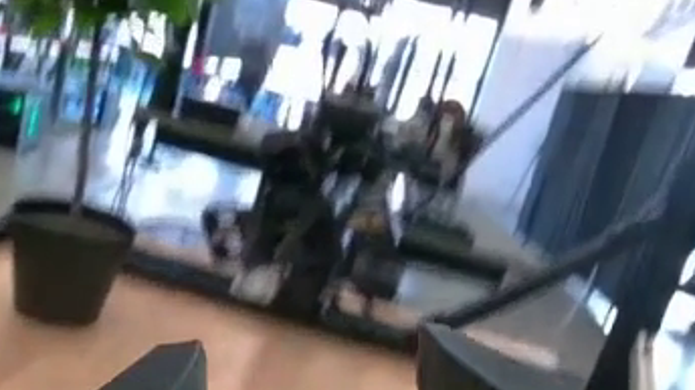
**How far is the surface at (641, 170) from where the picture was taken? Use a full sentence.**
The picture puts the surface at (641, 170) at a depth of 4.85 m.

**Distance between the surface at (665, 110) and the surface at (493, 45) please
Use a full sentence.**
Taking depth into account, the surface at (665, 110) and the surface at (493, 45) are 1.22 m apart.

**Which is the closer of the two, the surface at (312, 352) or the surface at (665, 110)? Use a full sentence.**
Of the surface at (312, 352) and the surface at (665, 110), the shallower in depth is the surface at (312, 352).

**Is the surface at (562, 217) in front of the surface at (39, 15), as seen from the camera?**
No

